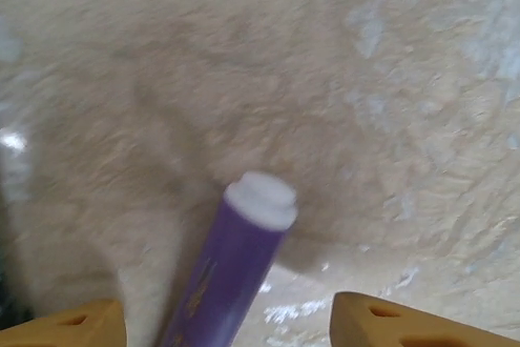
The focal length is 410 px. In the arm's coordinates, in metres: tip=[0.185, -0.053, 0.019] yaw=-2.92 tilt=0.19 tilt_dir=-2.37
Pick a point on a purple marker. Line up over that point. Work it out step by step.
Purple marker: at (229, 282)
Going straight down, the gripper lands at: (224, 313)
Offset right in the picture ≈ 0.000 m
Offset up in the picture ≈ 0.012 m
Picture right, in the arm's axes = (cos(yaw), sin(yaw)) = (cos(-2.92), sin(-2.92)) = (-0.976, -0.220)
Picture up, in the arm's axes = (-sin(yaw), cos(yaw)) = (0.220, -0.976)
Move = offset right * picture right + offset up * picture up = 0.000 * (-0.976, -0.220) + 0.012 * (0.220, -0.976) = (0.003, -0.012) m
Goal = tip + move = (0.185, -0.053) + (0.003, -0.012) = (0.188, -0.065) m
Distance to move = sqrt(0.003^2 + (-0.012)^2) = 0.012 m
Lined up already (within 0.02 m)? 0.012 < 0.02, so yes
